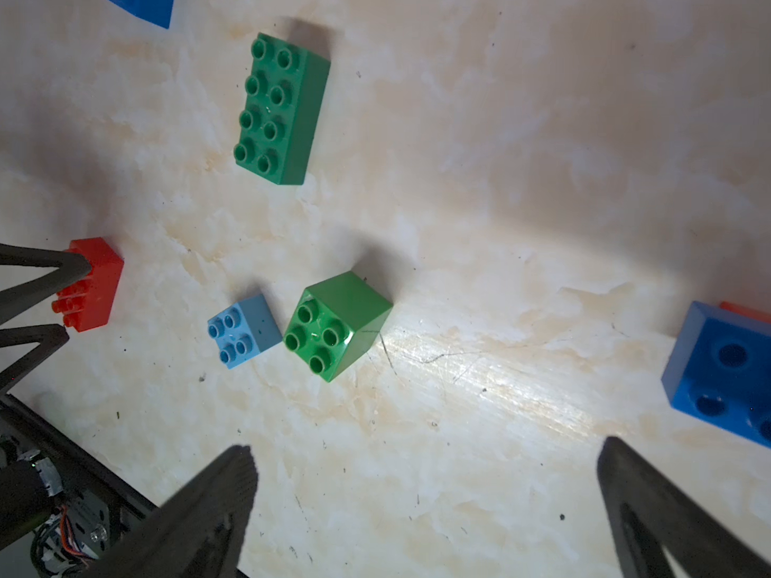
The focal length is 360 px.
**To nudge the dark blue square brick at pixel (745, 374) with the gripper, which way should the gripper head, left or right, from the camera's view?
[a] left
[b] right**
[b]

**If I rotate the picture 90 degrees clockwise, is the gripper above or below the dark blue square brick at pixel (745, 374)?
[a] below
[b] above**
[b]

**If an ultrasonic sensor beside the lens pinged both, which echo would return first: the dark blue square brick at pixel (745, 374) or the green brick at pixel (284, 86)?
[a] the dark blue square brick
[b] the green brick**
[a]

**Which of the dark blue square brick at pixel (745, 374) or the green brick at pixel (284, 86) could the wrist camera touch with a shorter straight move?
[a] the dark blue square brick
[b] the green brick**
[a]

